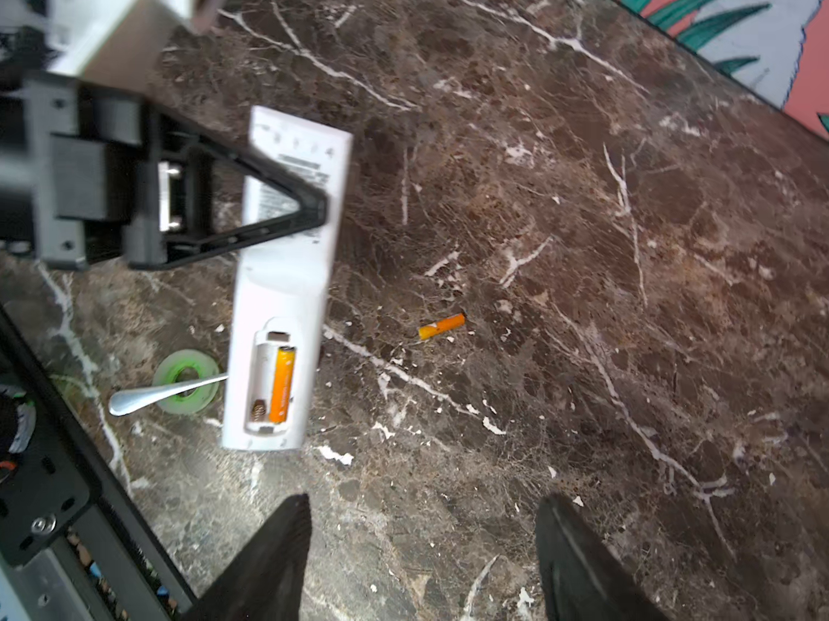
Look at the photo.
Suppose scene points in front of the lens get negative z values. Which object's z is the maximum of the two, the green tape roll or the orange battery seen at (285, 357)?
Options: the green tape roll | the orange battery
the orange battery
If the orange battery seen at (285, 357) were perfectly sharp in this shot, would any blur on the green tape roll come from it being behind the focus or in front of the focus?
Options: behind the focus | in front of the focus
behind the focus
